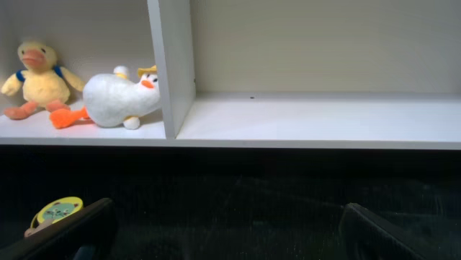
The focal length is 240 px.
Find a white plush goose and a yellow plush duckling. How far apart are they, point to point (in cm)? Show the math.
White plush goose: pixel (115, 101), depth ≈ 32.8 cm
Yellow plush duckling: pixel (31, 78), depth ≈ 38.5 cm
Gap in the image plane ≈ 17.3 cm
Depth gap = 38.5 − 32.8 = 5.7 cm
Distance = √(gap in the image plane² + depth gap²) = √(17.3² + 5.7²) = 18.2 cm
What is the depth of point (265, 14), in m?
0.409
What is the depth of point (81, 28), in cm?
41.0
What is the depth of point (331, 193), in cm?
33.4
